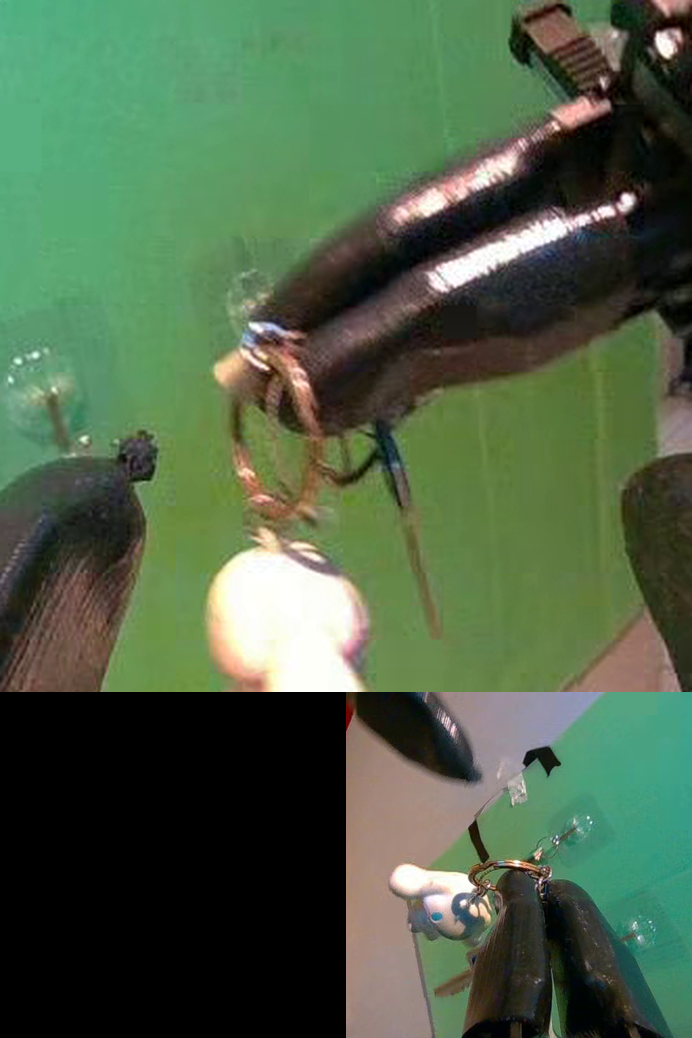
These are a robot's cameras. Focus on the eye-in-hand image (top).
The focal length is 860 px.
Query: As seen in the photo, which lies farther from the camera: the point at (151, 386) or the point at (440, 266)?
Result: the point at (151, 386)
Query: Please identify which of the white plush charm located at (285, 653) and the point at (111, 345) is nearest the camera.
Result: the white plush charm located at (285, 653)
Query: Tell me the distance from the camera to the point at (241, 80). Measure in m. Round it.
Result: 0.31 m
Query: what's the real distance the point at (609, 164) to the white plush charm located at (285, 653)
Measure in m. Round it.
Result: 0.10 m
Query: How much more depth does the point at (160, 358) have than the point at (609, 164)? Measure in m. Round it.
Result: 0.14 m
